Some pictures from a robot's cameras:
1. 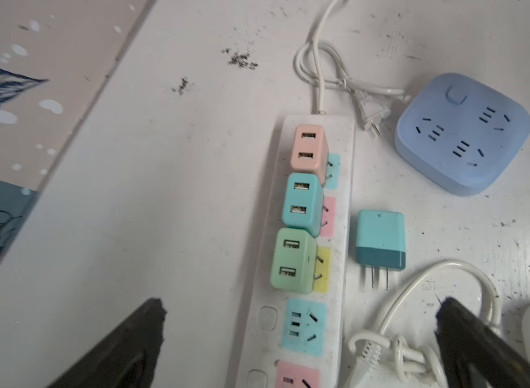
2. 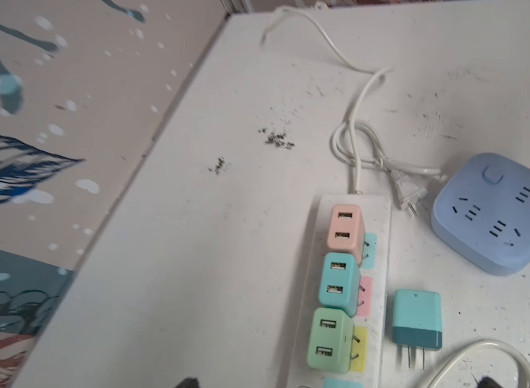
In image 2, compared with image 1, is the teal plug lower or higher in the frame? lower
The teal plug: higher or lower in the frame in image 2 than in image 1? lower
